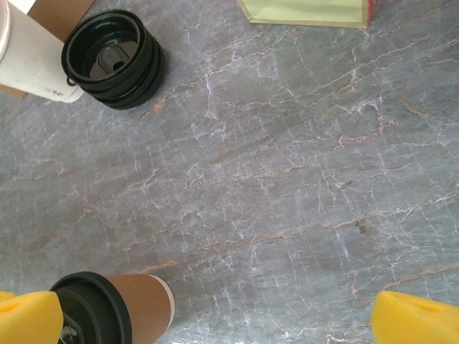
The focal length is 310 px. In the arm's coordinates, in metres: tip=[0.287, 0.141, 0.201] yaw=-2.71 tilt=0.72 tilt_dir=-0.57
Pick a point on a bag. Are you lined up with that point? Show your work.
Bag: pixel (350, 13)
Where the gripper would land if lowered straight down: (311, 258)
Gap right in the image ≈ 0.042 m
Gap up in the image ≈ 0.196 m
Image right, in the arm's axes = (cos(yaw), sin(yaw)) = (cos(-2.71), sin(-2.71)) = (-0.908, -0.418)
Image up, in the arm's axes = (-sin(yaw), cos(yaw)) = (0.418, -0.908)
Move = gap right × image right + gap up × image up = 0.042 × (-0.908, -0.418) + 0.196 × (0.418, -0.908) = (0.044, -0.196) m
New position = tip + move = (0.287, 0.141) + (0.044, -0.196) = (0.331, -0.055) m
Distance to move = √(0.044² + (-0.196)²) = 0.201 m
Lined up (within 0.02 m)? 0.201 ≥ 0.02, so no
